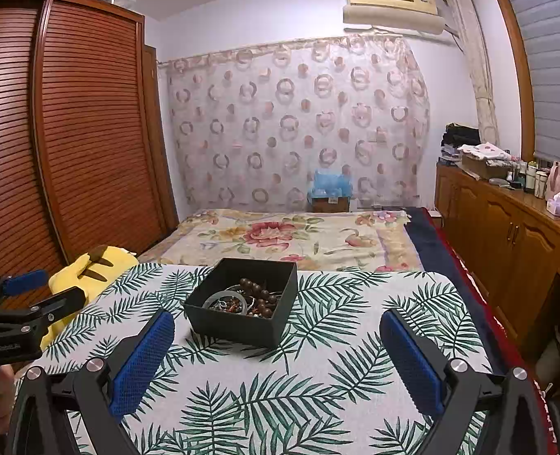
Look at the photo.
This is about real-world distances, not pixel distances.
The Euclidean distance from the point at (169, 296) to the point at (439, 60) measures 2.55 m.
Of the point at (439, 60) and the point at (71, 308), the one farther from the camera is the point at (439, 60).
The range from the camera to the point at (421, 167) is 1.95 m.
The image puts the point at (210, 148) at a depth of 2.19 m.
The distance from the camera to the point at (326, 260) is 1.02 m.
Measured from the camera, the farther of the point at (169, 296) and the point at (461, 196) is the point at (461, 196).
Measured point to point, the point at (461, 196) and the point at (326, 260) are 1.32 m apart.
